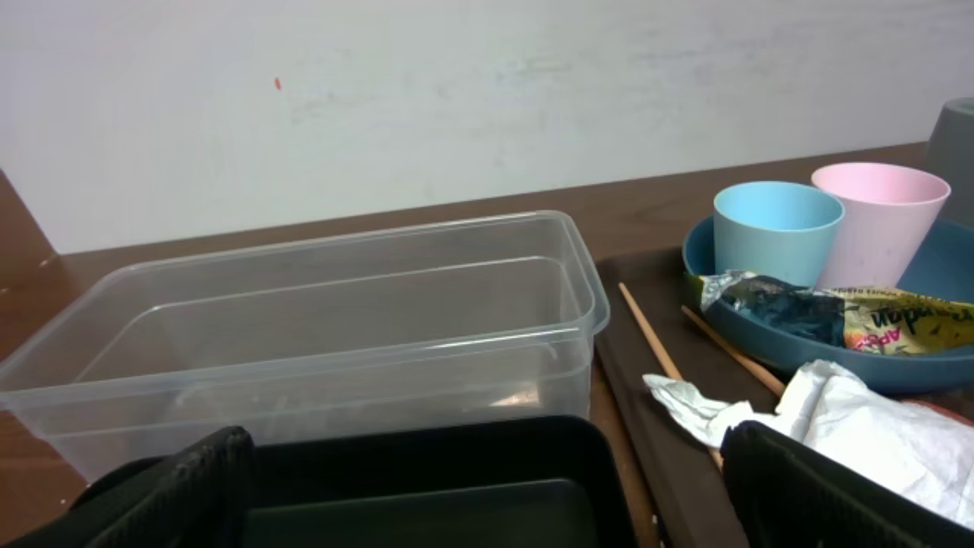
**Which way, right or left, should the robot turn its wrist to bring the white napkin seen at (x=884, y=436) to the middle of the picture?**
right

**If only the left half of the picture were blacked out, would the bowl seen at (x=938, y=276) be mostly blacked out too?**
no

